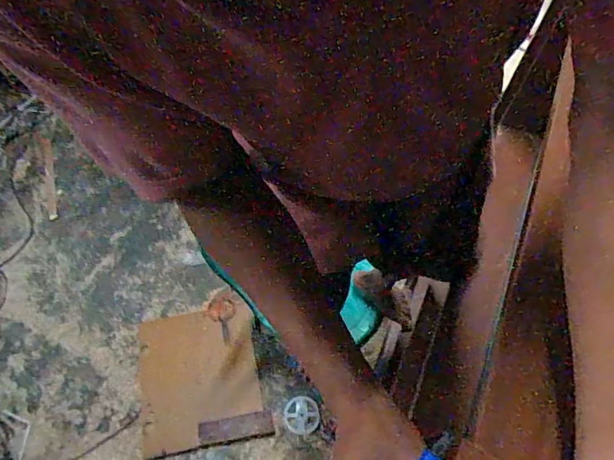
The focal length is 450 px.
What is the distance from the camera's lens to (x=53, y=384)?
1482 millimetres

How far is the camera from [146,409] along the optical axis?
1467 millimetres

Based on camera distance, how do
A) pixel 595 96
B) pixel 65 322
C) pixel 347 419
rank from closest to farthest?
pixel 595 96, pixel 347 419, pixel 65 322

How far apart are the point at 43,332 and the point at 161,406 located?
501 mm

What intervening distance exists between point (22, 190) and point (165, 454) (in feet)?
4.06

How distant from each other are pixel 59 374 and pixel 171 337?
14.71 inches

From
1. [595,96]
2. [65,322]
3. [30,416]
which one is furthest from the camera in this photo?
[65,322]

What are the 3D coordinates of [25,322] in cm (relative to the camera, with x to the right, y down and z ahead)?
(-99.0, 32.4, 157.1)

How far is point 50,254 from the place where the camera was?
172.0 centimetres

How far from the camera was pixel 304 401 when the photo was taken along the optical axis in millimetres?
1539

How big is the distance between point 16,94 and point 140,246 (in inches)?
35.07

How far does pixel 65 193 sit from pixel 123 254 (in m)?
0.39

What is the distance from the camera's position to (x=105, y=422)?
1447 millimetres

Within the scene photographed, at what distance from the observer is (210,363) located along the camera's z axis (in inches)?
62.56

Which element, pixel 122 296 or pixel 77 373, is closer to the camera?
pixel 77 373

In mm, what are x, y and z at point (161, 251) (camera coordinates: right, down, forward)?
(-579, 85, 1782)

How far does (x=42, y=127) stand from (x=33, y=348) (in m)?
0.99

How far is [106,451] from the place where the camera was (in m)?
1.44

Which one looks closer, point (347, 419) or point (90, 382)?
point (347, 419)

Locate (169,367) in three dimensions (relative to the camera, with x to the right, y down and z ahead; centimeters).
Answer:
(-48.4, 48.6, 157.6)

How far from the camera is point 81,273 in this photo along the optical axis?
1.70m

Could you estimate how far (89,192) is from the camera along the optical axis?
6.062 feet

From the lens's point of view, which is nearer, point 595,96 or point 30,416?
point 595,96
